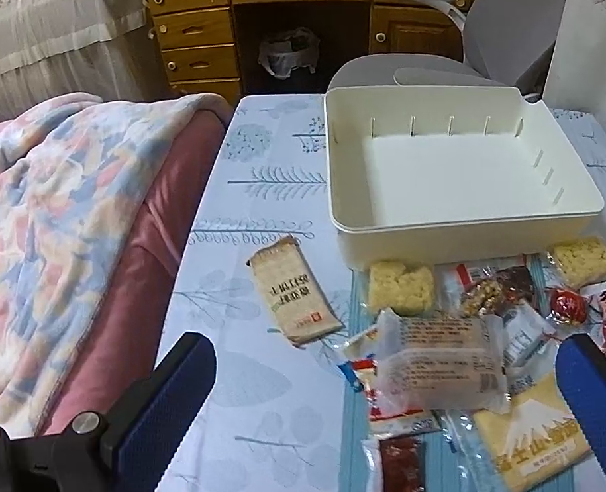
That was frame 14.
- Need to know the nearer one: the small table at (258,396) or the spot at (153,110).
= small table at (258,396)
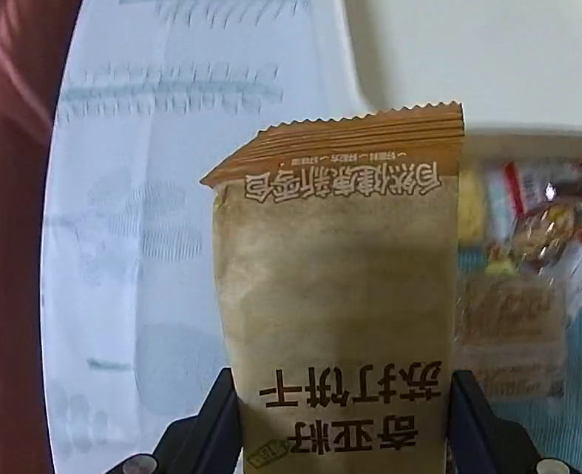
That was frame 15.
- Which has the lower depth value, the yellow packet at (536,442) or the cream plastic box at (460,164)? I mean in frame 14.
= yellow packet
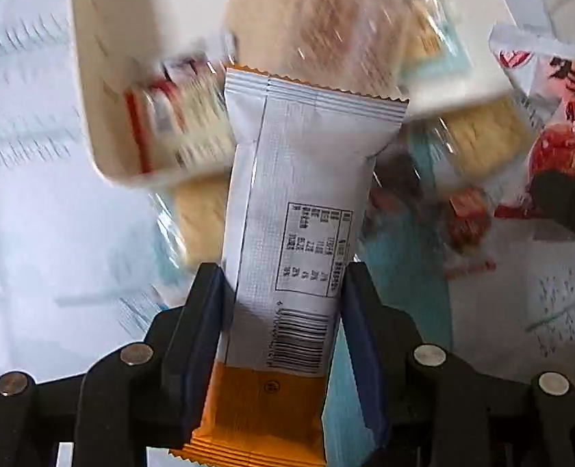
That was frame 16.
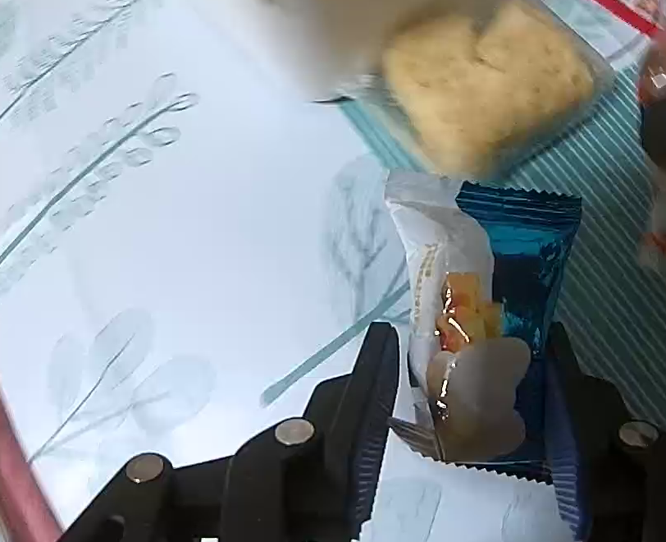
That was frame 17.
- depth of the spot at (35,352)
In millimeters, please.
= 187
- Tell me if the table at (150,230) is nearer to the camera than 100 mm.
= nope
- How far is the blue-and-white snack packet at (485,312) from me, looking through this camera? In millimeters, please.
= 98
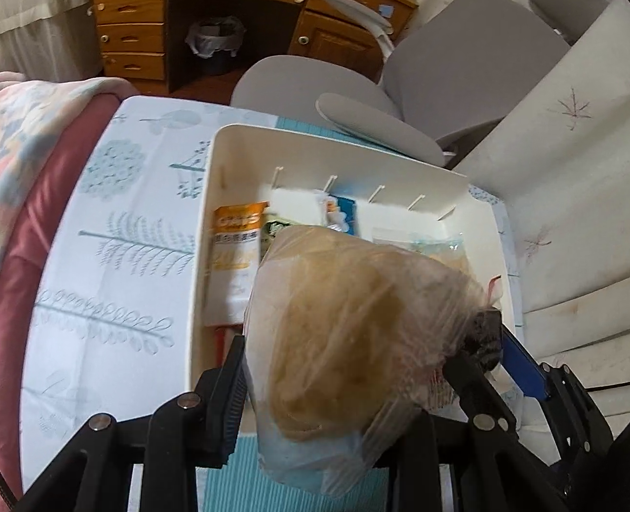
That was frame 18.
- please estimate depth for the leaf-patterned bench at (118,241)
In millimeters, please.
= 250
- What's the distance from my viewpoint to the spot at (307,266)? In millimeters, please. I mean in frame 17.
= 169
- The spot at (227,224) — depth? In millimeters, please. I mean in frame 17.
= 179
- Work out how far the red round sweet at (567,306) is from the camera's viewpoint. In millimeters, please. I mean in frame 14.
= 353
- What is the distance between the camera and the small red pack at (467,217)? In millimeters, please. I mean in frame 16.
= 340
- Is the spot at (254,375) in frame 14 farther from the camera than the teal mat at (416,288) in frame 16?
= yep
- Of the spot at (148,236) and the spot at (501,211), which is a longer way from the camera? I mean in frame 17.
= spot at (148,236)
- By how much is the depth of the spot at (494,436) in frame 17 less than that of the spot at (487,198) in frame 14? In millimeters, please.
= 385
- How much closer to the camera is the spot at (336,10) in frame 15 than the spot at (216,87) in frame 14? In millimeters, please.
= 1291
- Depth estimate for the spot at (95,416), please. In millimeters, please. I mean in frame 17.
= 175
